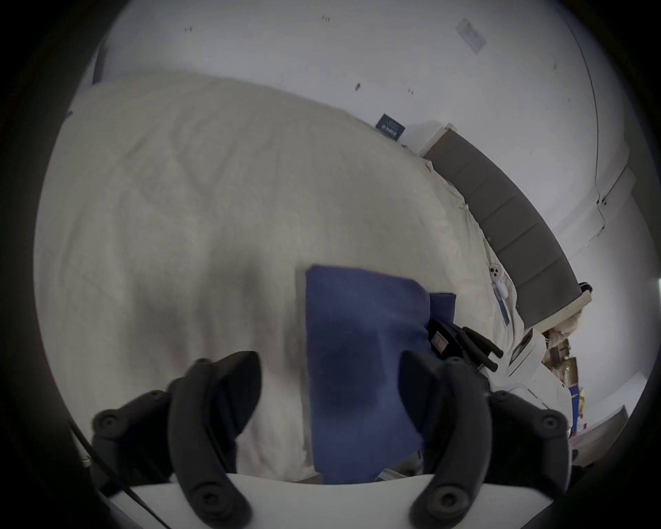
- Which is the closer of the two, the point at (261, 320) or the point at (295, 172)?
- The point at (261, 320)
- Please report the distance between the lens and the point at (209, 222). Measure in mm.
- Approx. 163 mm
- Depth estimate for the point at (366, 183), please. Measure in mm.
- Approx. 368 mm
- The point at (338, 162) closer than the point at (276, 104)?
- Yes
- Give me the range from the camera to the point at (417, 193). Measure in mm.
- Approx. 506 mm
